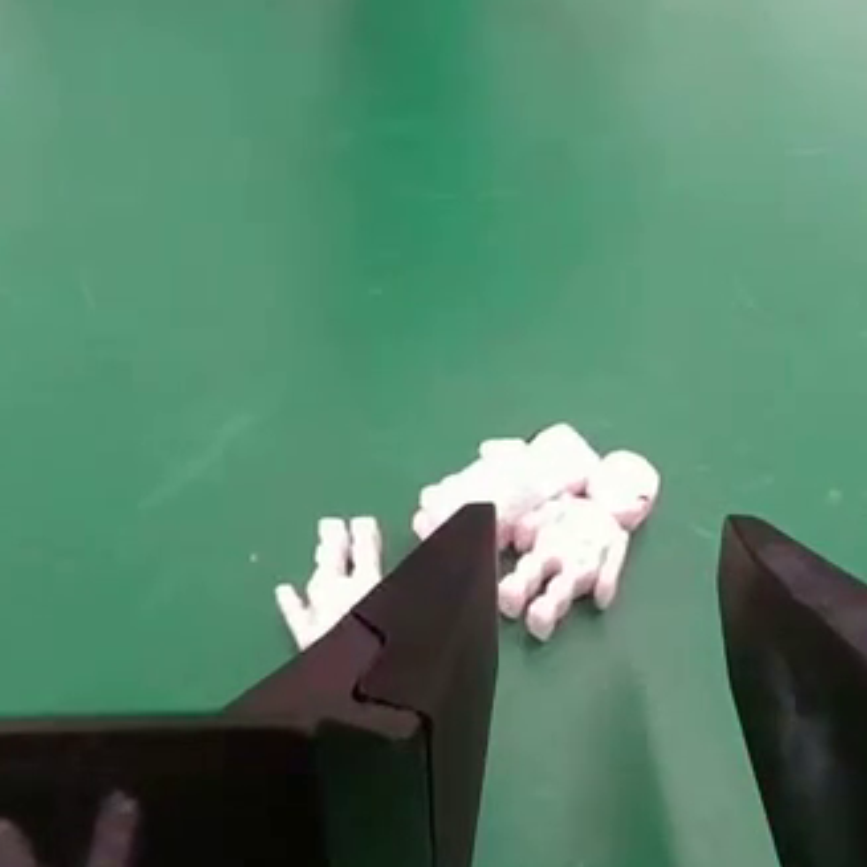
If the robot grabbed the small white figurine located at [346, 576] when it meant to grab the small cream skull figurine located at [576, 531], did it err to the left or right?
Answer:
left
If the arm slides the small cream skull figurine located at [576, 531] to the right in the image, does that move it away from or toward the small white figurine located at [346, 576]?
Answer:
away from
